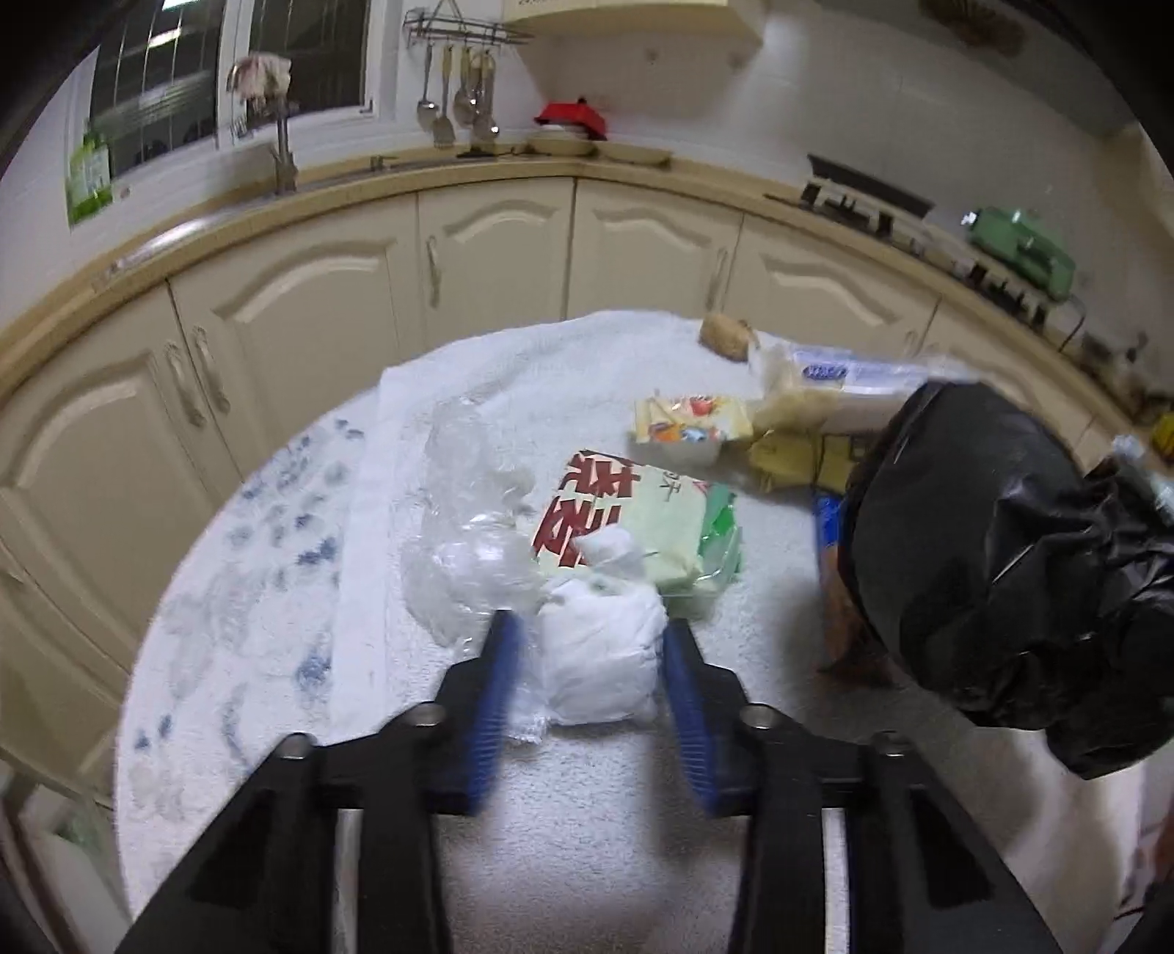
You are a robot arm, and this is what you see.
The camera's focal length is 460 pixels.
Is the crumpled white wad at (599,661) farther from the camera than the green-and-red packet at (646,514), or is it the other way around?
=> green-and-red packet
Is the white towel at (588,845) farther from the camera than the yellow wrapper at (690,426), or is it the other way around?
=> yellow wrapper
In the real world, how wide is the crumpled white wad at (599,661)? Give it in millimetres. Leave out the unit.
=> 32
